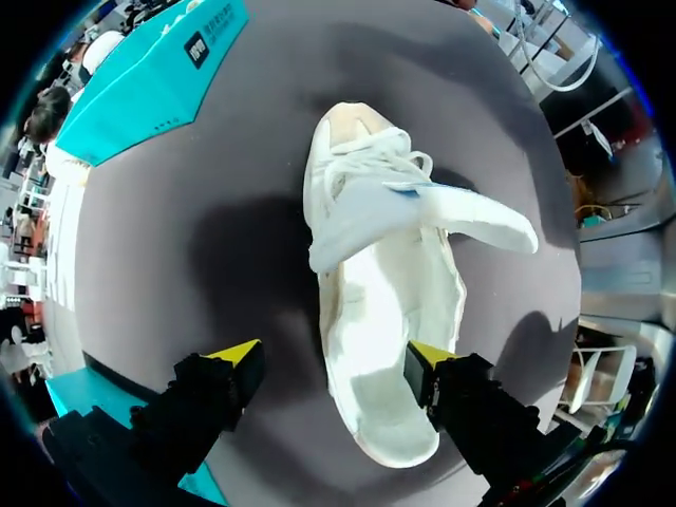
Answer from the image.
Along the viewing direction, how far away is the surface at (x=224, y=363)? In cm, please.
6.9 cm.
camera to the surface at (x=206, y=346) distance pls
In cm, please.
20.2 cm.
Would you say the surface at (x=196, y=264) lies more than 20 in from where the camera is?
No.
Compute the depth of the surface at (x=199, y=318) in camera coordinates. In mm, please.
204 mm.
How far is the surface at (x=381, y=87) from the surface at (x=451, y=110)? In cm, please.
10.1 cm.
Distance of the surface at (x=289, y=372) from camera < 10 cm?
No.
